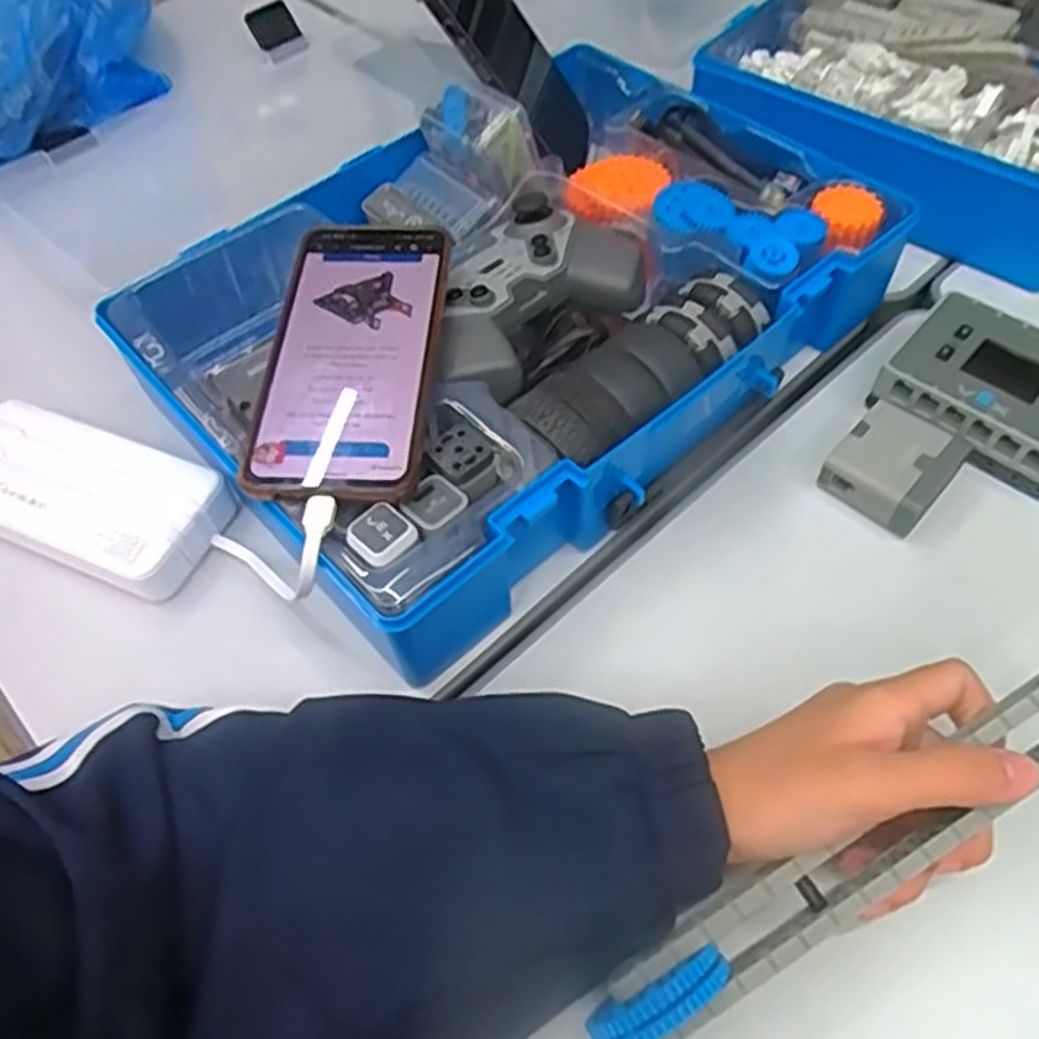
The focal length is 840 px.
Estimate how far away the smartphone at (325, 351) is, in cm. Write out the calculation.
Opposite edges: (370, 226), (327, 495)
Real size across the line of sight ≈ 12.5 cm
Size in the image = √((370 - 327)² + (495 - 226)²) = 272 px
Depth = focal length · real size / size in the image = 840 · 12.5 / 272 = 38.6 cm
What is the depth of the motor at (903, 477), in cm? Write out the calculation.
Opposite edges: (922, 419), (860, 514)
Real size across the line of sight ≈ 5.7 cm
Size in the image = √((922 - 860)² + (514 - 419)²) = 113 px
Depth = focal length · real size / size in the image = 840 · 5.7 / 113 = 42.4 cm
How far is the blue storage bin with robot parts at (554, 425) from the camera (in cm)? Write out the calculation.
Opposite edges: (361, 633), (901, 196)
Real size across the line of sight ≈ 37.7 cm
Size in the image = √((901 - 361)² + (633 - 196)²) = 695 px
Depth = focal length · real size / size in the image = 840 · 37.7 / 695 = 45.6 cm
